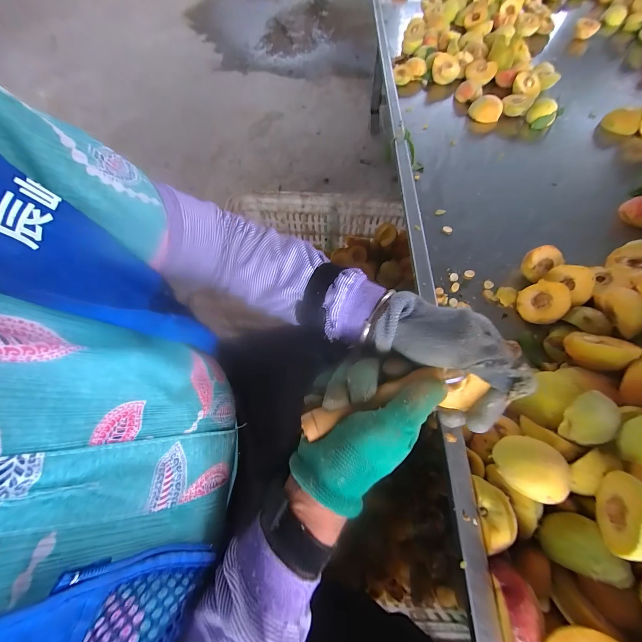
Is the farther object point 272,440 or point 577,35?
point 577,35

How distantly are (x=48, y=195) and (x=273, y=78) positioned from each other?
205.2 cm

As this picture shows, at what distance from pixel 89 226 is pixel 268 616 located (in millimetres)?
260

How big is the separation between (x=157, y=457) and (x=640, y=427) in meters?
0.399

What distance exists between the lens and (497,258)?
470 mm

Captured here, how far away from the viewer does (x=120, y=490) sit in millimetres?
170

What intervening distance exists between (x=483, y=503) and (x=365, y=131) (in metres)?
1.444

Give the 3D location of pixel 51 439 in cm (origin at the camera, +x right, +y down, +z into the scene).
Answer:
(-13.8, 6.1, 14.7)

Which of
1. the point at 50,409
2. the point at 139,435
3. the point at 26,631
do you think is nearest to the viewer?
the point at 26,631

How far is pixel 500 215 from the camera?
1.670ft

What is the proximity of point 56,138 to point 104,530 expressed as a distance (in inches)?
8.77

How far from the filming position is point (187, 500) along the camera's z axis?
0.669 ft

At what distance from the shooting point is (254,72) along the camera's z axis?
5.426 ft

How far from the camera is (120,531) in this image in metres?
0.166

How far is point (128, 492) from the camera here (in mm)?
174

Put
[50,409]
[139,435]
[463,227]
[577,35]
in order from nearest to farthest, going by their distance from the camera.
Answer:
[50,409], [139,435], [463,227], [577,35]

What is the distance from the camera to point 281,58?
6.145 ft

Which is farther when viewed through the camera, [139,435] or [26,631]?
[139,435]

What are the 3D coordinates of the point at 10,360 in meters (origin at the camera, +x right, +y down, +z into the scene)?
(-0.144, 0.018, 0.133)

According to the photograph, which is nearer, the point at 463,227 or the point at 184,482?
the point at 184,482

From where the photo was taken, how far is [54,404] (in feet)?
0.494

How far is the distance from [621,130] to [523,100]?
8.34 inches

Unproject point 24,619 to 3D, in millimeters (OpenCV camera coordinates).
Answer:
(-116, 117, 113)
